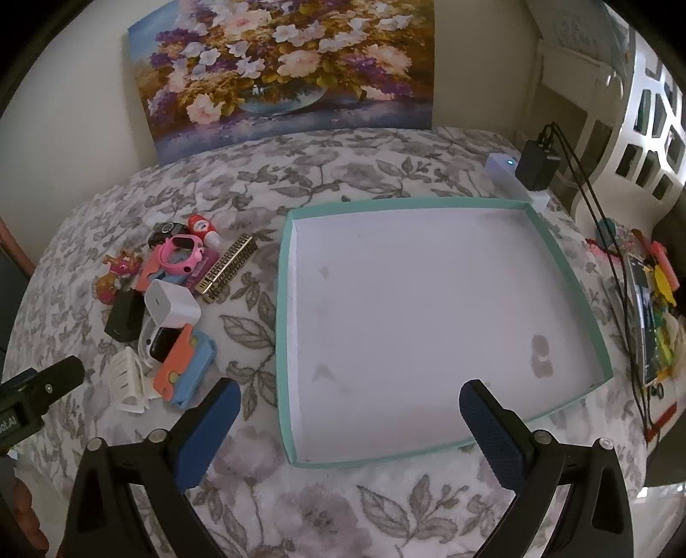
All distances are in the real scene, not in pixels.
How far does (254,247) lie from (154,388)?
0.569 ft

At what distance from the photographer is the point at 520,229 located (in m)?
0.27

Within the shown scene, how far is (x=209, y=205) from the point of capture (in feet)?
1.04

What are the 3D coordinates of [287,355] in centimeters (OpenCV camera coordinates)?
(-4.7, 4.1, 19.9)

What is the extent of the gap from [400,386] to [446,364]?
0.135 feet

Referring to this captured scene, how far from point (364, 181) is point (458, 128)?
0.31 metres

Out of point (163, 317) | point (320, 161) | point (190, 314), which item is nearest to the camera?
point (163, 317)

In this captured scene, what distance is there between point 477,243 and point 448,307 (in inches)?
3.64

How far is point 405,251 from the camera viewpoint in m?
0.25

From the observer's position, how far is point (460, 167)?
0.34 m

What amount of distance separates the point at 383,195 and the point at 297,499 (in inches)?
12.70

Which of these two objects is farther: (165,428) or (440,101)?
(440,101)

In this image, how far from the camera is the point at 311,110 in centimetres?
38.6

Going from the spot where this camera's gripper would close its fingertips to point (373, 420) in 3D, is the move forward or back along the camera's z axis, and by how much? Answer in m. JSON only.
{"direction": "forward", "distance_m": 0.048}

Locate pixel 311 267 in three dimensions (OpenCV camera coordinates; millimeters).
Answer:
(-34, -33, 248)

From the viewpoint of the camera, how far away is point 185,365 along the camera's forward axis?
185mm

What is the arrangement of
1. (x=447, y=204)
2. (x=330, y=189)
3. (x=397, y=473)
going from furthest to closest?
(x=330, y=189) → (x=447, y=204) → (x=397, y=473)

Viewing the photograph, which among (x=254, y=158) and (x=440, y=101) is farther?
(x=440, y=101)

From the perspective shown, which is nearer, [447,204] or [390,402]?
[390,402]

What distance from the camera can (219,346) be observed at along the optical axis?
21.4 centimetres

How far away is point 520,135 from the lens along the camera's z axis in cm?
43.5

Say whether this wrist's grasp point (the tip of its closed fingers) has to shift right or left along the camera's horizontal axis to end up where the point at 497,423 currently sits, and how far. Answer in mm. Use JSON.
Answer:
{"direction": "right", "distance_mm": 49}

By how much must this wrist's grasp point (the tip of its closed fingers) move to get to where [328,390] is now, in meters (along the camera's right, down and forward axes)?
(-0.016, 0.030, 0.061)

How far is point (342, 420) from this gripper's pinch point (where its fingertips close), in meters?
0.07

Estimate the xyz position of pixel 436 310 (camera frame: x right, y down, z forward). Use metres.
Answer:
(0.076, 0.007, 0.218)

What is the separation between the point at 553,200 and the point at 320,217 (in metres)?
0.38

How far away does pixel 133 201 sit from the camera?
0.37 meters
